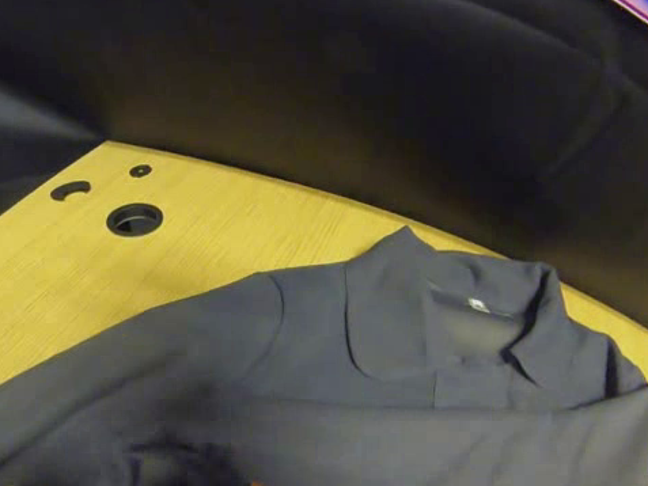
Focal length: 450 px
what depth is the point at x=431, y=447 at
[mm] Number only.
243
Which has the lower depth value, the point at x=275, y=367 or the point at x=3, y=479?
point at x=3, y=479
How far is it from the point at x=431, y=447 over to the point at x=22, y=26? [mm] Number only.
543
In terms of depth, which comes first from the camera: the point at x=25, y=57 or the point at x=260, y=19?
point at x=260, y=19
How far away does the point at x=22, y=26 sit from the point where this was shot? [mm] Number only.
326
In this image, is the point at x=290, y=228 over 840 mm away from the camera?
No
